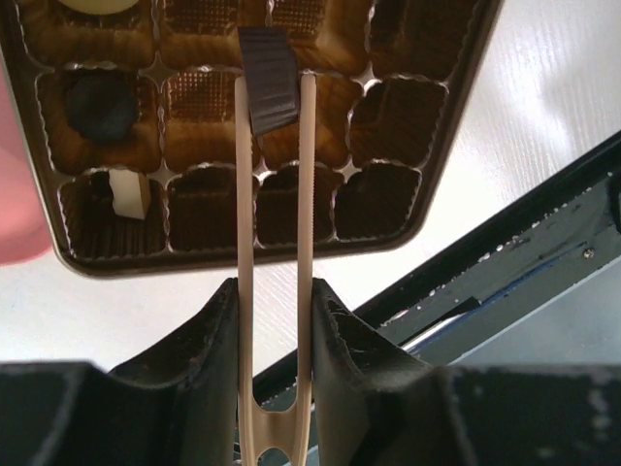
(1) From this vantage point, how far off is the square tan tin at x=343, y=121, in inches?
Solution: About 8 in
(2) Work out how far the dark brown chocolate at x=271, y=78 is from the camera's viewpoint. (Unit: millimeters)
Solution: About 115 mm
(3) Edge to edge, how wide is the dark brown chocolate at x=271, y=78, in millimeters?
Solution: About 15 mm
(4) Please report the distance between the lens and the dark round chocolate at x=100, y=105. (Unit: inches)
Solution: About 7 in
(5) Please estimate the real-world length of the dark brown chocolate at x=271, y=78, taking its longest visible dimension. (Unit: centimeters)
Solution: About 3 cm
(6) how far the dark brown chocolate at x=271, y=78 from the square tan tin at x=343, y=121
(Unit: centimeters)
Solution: About 9 cm
